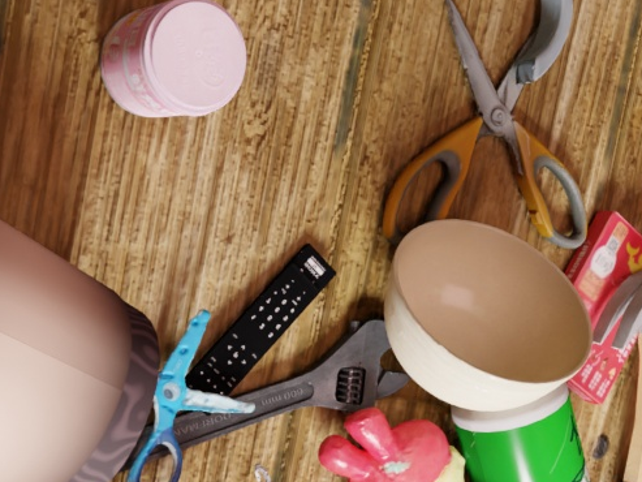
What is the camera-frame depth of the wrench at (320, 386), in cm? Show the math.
Edge pixels: (179, 447), (387, 336)
True size across the line of sight ≈ 16.4 cm
Size in the image = √((387 − 179)² + (447 − 336)²) = 236 px
Focal length ≈ 1190 px
Distance = focal length × true size ÷ size in the image = 1190 × 16.4 ÷ 236 = 82.7 cm
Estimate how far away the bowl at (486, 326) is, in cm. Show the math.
Edge pixels: (383, 317), (588, 317)
True size across the line of sight ≈ 14.4 cm
Size in the image = 588 − 383 = 205 px
Distance = focal length × true size ÷ size in the image = 1190 × 14.4 ÷ 205 = 83.6 cm
